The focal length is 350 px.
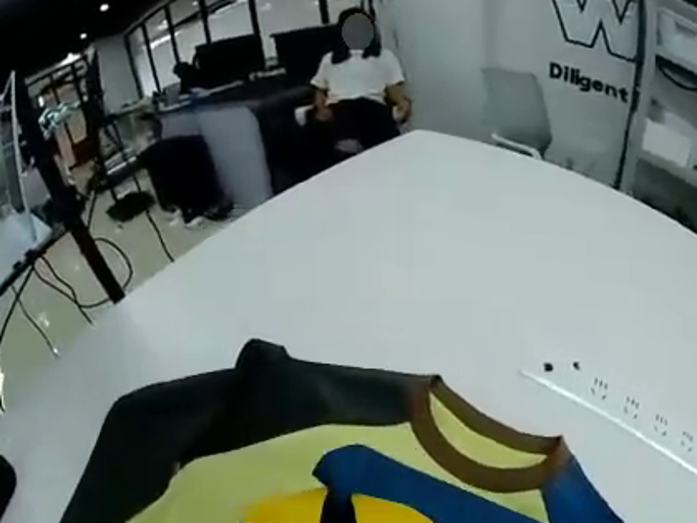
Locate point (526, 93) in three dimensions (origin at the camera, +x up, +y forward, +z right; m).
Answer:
(0.915, 1.506, 0.912)

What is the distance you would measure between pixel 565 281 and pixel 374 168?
41.3 cm

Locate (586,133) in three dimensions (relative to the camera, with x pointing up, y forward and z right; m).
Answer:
(0.910, 1.778, 1.513)

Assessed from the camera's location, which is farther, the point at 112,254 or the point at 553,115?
the point at 112,254

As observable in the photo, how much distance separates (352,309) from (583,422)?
25.5 centimetres

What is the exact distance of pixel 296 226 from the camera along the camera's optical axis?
1.672 ft

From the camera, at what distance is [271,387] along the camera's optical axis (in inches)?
10.61

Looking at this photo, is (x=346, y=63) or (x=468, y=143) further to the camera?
(x=346, y=63)

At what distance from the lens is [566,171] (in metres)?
0.678

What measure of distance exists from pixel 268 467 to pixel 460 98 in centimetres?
227.8

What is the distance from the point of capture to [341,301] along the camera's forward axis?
37.3 centimetres

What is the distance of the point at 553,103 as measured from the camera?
1.845m

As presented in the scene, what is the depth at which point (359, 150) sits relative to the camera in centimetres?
178.2

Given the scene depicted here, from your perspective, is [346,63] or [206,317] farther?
[346,63]

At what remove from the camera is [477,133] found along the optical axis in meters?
2.039

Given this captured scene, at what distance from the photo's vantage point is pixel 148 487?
0.657 feet

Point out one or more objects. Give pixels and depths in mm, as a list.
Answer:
- brown collar (477, 449): 223 mm
- seated person (352, 92): 1795 mm

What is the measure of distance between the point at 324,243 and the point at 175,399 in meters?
0.276
